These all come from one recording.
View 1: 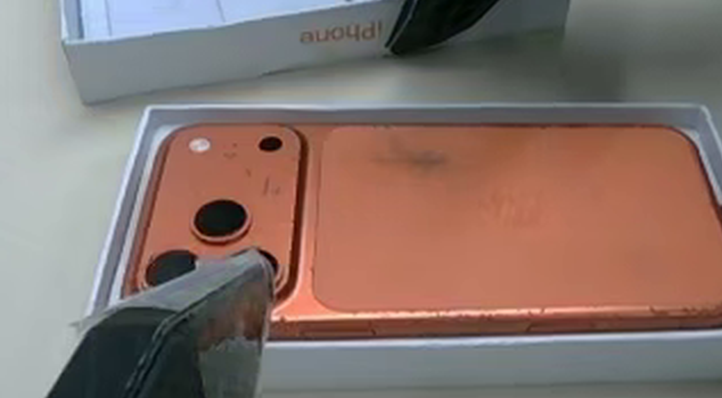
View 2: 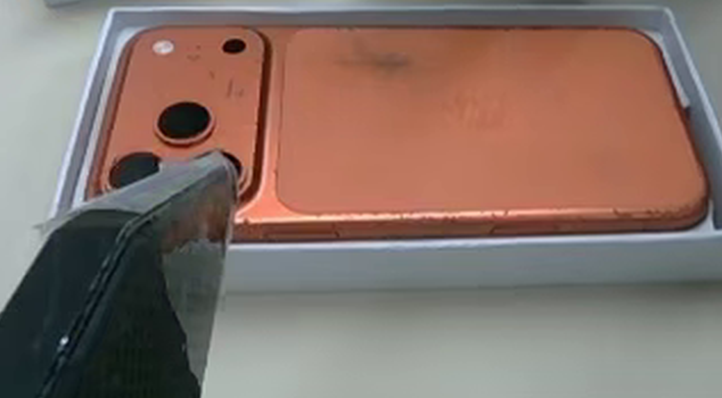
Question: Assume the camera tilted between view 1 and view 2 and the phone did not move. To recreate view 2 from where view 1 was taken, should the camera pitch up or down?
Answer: Down

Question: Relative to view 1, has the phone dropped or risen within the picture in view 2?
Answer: Risen

